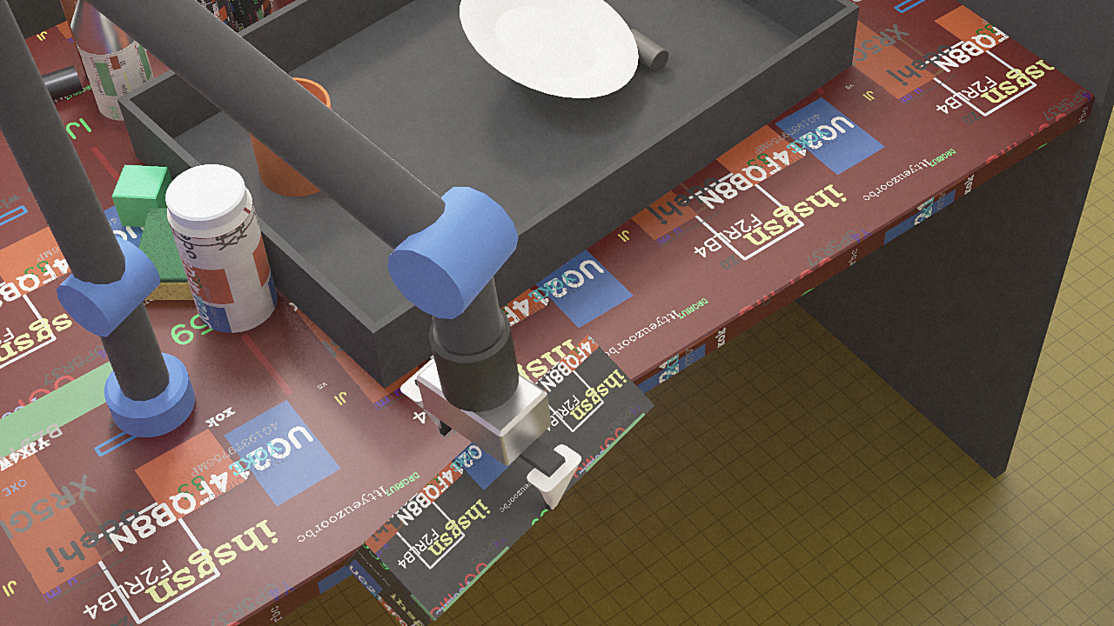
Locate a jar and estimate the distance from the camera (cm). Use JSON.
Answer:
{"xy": [221, 248], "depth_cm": 135.8}

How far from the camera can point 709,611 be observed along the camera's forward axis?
1982mm

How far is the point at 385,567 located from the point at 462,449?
29.5 cm

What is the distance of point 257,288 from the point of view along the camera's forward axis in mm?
1415

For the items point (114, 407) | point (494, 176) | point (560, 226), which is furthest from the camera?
point (494, 176)

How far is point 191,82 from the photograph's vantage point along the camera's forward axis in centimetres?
95.7

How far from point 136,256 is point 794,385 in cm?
114.6

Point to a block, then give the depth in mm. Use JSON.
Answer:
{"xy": [140, 193], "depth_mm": 1507}

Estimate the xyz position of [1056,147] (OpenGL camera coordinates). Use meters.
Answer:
(0.518, 0.172, -1.683)

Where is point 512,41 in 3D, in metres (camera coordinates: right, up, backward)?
(-0.044, 0.268, -1.600)

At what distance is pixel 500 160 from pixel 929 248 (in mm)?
641

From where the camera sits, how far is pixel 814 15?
5.360ft

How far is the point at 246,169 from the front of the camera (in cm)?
157.8

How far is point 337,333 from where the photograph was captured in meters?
1.42

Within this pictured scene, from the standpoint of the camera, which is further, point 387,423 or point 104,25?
point 104,25

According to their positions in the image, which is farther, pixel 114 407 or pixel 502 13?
pixel 502 13

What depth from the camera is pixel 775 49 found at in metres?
1.66

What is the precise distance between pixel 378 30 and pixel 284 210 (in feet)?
0.88

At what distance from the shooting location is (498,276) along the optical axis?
1.42 meters
